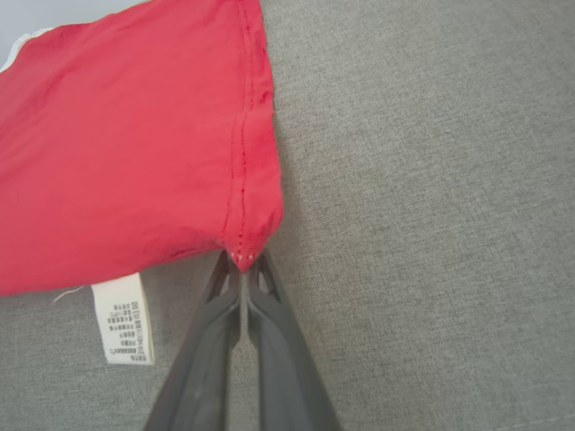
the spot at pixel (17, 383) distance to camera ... 0.145 metres
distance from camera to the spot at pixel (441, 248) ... 0.136 metres
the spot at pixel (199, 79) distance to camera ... 0.223 metres
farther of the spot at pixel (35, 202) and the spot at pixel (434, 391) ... the spot at pixel (35, 202)
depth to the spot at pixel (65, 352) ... 0.147 metres
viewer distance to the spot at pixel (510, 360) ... 0.115 metres
